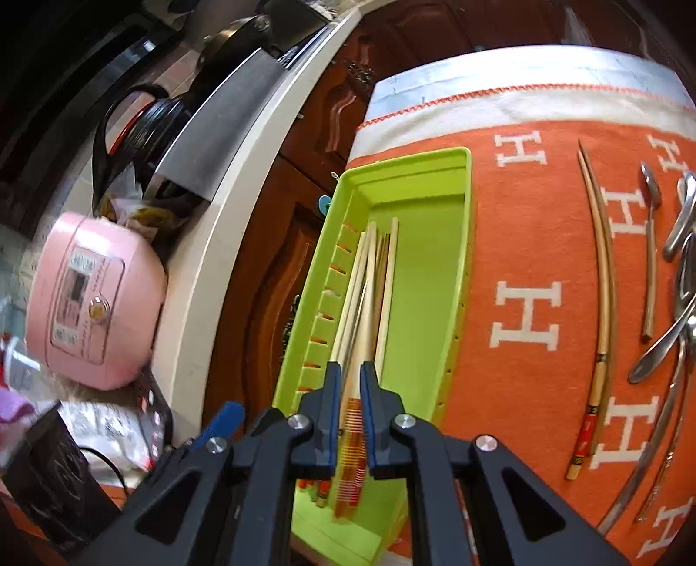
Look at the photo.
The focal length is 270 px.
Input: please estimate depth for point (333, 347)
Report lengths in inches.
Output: Roughly 8.5 inches
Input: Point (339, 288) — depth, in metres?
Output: Roughly 0.221 metres
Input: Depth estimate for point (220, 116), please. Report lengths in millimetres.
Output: Roughly 282 millimetres
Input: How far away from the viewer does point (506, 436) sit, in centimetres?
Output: Roughly 12.5 centimetres
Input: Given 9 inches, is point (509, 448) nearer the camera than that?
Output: Yep
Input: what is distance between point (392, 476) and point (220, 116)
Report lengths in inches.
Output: Roughly 16.9 inches
